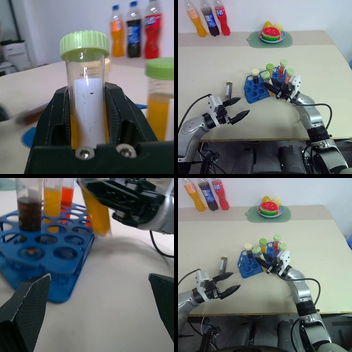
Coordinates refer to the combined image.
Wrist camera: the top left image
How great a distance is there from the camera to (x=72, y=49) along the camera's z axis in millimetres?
81

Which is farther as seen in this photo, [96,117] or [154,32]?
[154,32]

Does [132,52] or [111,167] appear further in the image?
[132,52]

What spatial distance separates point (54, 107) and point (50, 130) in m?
0.016

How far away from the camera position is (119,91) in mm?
89

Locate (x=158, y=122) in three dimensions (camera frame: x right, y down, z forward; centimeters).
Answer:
(6.9, 3.5, 14.5)

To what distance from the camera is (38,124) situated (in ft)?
0.211

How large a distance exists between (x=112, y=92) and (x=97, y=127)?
0.90 inches

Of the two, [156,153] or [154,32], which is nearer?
[156,153]

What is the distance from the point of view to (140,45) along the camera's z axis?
2.248 ft

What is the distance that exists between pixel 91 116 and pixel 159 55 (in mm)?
663

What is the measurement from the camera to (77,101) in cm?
8.7

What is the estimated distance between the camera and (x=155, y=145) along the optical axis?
0.195ft

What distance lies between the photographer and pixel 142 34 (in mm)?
669

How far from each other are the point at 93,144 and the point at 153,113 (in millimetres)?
86

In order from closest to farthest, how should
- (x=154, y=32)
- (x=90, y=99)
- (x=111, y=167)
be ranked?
(x=111, y=167) < (x=90, y=99) < (x=154, y=32)

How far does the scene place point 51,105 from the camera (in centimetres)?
7.7

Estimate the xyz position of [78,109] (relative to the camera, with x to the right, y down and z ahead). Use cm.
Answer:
(-0.5, 1.3, 8.7)

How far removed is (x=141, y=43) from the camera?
0.685 meters

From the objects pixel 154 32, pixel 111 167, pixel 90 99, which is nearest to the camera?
pixel 111 167

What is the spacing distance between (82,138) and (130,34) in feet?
2.203

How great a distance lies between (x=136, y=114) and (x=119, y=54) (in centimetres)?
73.5

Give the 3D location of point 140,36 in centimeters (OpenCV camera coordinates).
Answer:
(23.9, -23.0, 66.7)
